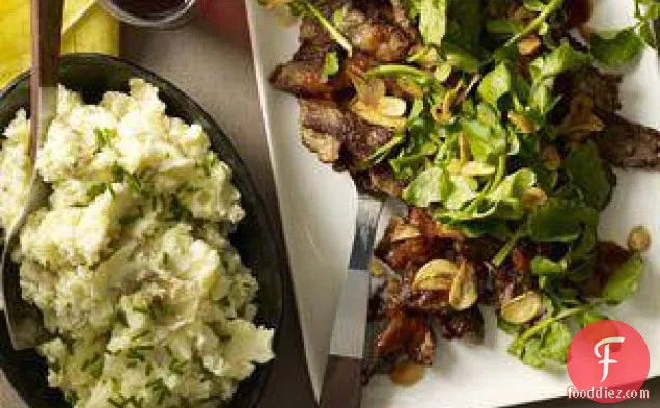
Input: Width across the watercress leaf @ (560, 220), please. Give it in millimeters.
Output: 22 mm
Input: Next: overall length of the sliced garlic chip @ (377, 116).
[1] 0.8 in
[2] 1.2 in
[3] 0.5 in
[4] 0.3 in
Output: 2
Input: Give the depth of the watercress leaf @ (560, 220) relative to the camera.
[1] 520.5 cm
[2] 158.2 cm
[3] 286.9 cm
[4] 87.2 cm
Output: 4
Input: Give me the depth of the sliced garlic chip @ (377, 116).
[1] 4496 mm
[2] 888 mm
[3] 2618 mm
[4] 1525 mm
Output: 2
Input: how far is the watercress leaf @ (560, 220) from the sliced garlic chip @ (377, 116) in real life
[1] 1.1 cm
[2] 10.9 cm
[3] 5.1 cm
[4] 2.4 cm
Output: 2
